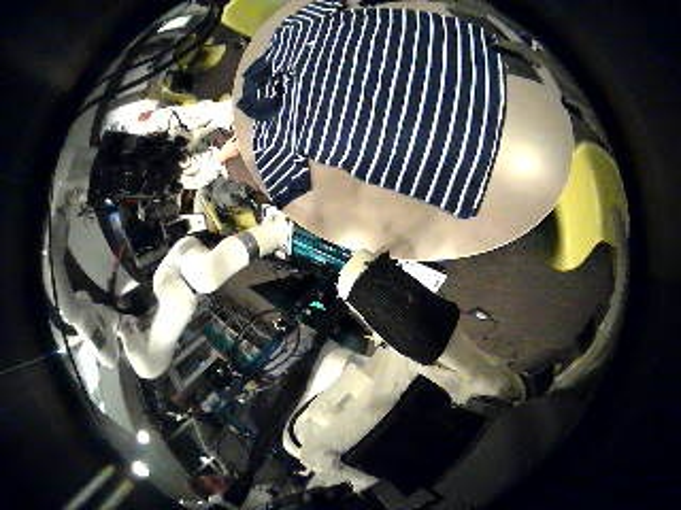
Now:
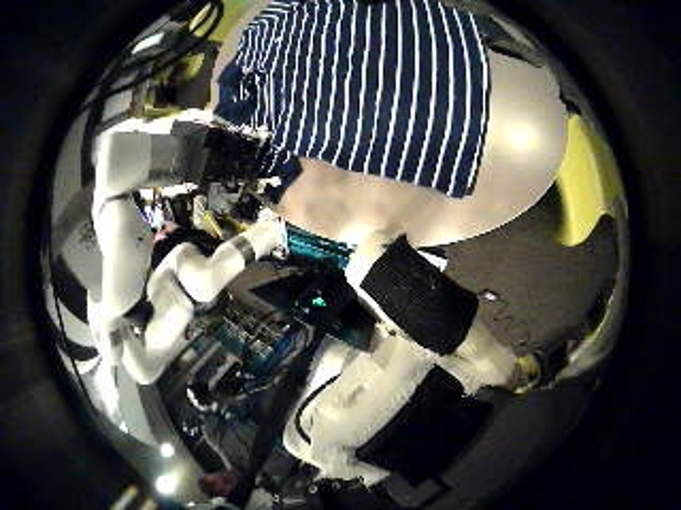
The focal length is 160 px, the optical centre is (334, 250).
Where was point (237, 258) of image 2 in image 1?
[241, 253]
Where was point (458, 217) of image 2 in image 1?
[462, 234]
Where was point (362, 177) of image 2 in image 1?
[377, 190]
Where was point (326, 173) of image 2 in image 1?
[343, 182]
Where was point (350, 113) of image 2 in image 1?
[373, 128]
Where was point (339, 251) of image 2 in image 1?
[342, 258]
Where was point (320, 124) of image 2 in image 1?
[343, 134]
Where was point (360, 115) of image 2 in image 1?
[383, 132]
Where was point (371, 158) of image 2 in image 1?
[388, 174]
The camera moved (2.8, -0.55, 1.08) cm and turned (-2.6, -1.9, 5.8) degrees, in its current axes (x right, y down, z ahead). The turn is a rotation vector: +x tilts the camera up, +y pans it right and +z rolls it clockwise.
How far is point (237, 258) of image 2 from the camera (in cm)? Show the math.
Same point in image 1: (241, 253)
Lens distortion: too large to triangulate
Depth: about 38.3 cm
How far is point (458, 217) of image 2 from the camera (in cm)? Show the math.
Same point in image 1: (462, 234)
Lens distortion: too large to triangulate
Depth: about 23.0 cm
